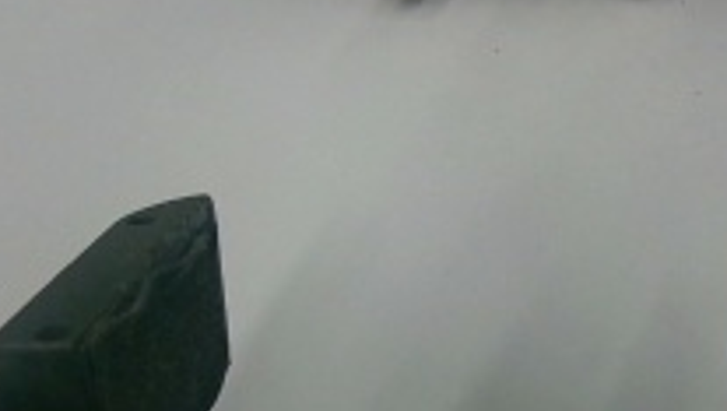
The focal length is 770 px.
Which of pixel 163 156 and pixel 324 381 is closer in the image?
pixel 324 381

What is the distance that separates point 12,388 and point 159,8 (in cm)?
16.9

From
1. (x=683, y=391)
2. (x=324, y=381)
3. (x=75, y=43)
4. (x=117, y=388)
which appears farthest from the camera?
(x=75, y=43)

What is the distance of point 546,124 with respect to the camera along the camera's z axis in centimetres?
16.2

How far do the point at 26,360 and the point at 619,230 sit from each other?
0.106 meters

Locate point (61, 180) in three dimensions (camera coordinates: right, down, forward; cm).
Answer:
(-7.3, -0.5, 19.4)

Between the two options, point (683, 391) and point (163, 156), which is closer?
point (683, 391)

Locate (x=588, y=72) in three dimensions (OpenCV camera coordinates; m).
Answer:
(0.050, -0.029, 0.167)

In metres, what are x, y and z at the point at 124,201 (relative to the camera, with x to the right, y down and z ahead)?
(-0.055, 0.000, 0.184)

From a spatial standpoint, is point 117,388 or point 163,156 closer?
point 117,388

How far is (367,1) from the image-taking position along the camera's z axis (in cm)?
20.2

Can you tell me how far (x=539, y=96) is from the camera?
16.7 centimetres

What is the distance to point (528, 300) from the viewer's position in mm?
138

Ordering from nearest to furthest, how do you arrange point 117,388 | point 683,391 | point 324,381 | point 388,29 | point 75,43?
point 117,388 → point 683,391 → point 324,381 → point 388,29 → point 75,43

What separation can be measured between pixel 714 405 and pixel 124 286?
92 mm

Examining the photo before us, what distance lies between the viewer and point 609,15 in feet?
0.576

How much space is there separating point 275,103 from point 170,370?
0.363 feet

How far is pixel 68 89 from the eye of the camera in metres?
0.215

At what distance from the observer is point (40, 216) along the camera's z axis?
0.189 m

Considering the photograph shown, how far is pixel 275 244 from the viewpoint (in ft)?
0.537

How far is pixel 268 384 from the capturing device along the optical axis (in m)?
0.144

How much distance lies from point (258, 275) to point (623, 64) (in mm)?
91

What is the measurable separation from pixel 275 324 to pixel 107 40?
0.113 m
